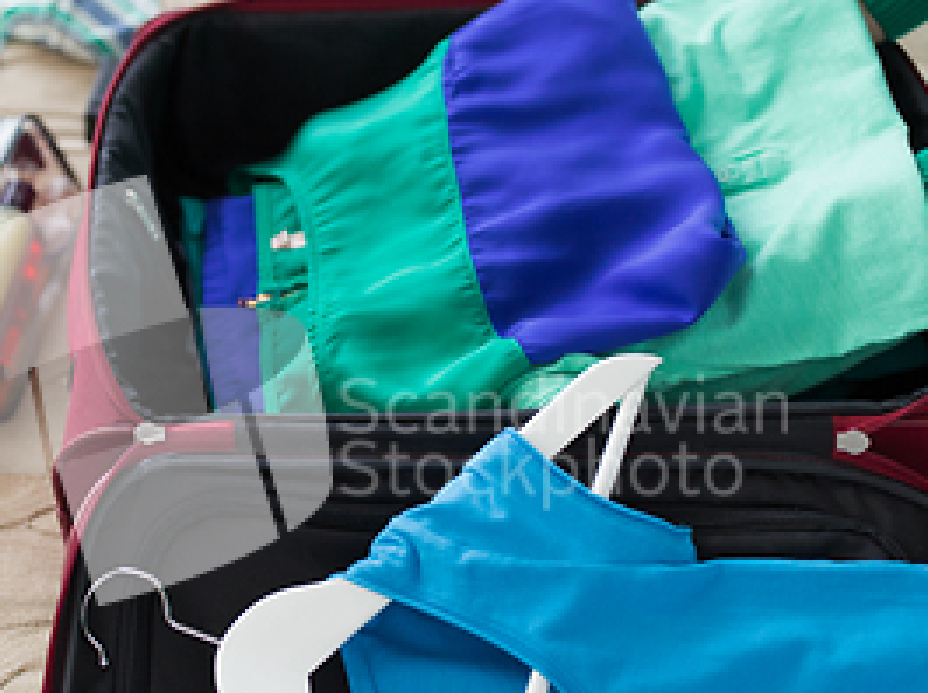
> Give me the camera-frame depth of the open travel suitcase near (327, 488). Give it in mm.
653 millimetres.
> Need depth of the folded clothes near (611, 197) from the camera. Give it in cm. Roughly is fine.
72 centimetres.
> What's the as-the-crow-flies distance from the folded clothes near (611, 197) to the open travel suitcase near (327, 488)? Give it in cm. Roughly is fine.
24 centimetres.
